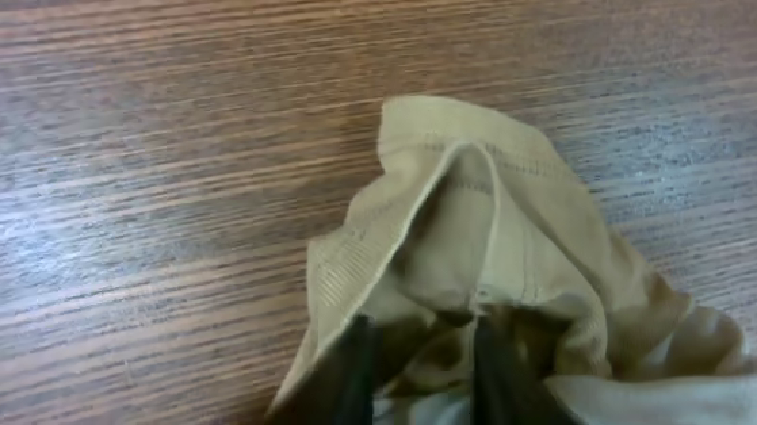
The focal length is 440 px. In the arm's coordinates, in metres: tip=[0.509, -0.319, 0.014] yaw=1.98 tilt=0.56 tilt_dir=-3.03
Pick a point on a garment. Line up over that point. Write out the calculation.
Garment: at (497, 228)
Spot straight below the gripper: (423, 337)
Gap right in the image: about 0.015 m
Gap up in the image: about 0.024 m
Image right, in the arm's axes = (cos(yaw), sin(yaw)) = (cos(1.98), sin(1.98)) = (-0.398, 0.917)
Image up, in the arm's axes = (-sin(yaw), cos(yaw)) = (-0.917, -0.398)
Move = gap right * image right + gap up * image up = 0.015 * (-0.398, 0.917) + 0.024 * (-0.917, -0.398) = (-0.028, 0.004) m
Goal = tip + move = (0.509, -0.319) + (-0.028, 0.004) = (0.481, -0.315) m
Distance to move = sqrt((-0.028)^2 + 0.004^2) = 0.028 m
Already lined up (within 0.02 m)? 0.028 >= 0.02, so no
